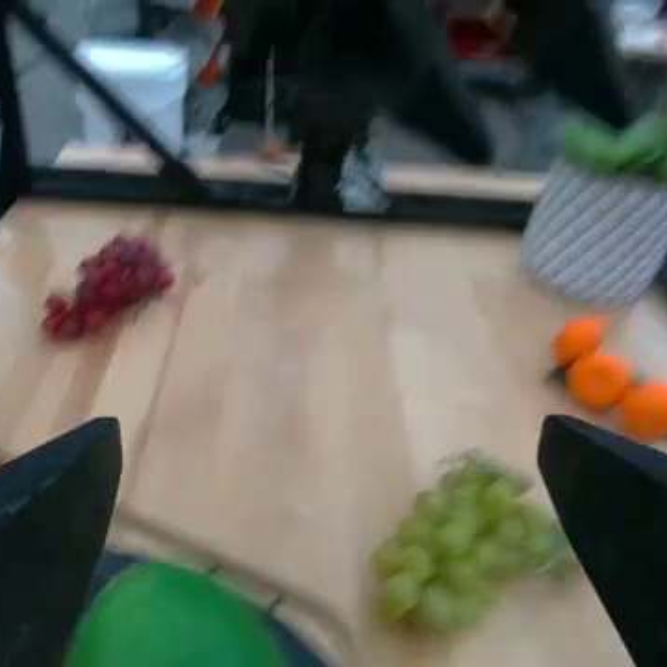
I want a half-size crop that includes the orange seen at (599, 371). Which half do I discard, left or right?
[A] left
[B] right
[A]
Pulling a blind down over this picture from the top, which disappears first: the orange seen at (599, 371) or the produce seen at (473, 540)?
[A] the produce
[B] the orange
[B]
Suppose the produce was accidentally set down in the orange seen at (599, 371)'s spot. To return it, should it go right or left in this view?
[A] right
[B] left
[B]
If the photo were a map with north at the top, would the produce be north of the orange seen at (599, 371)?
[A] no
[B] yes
[A]
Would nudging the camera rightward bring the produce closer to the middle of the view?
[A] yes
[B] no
[A]
